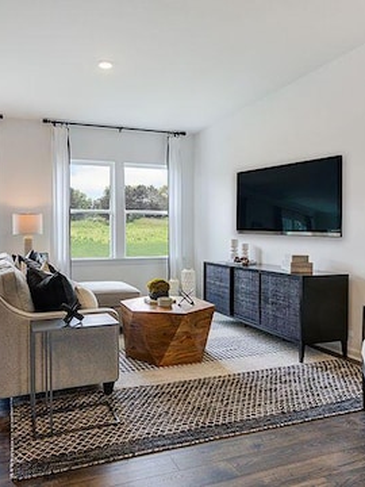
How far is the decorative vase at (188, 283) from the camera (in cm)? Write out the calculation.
Opposite edges: (188, 268), (188, 295)
Actual span ≈ 27.0 cm
Apparent span = 295 - 268 = 27 px
Focal length ≈ 430 px
Distance = focal length * actual span / apparent span = 430 * 27.0 / 27 = 430.0 cm
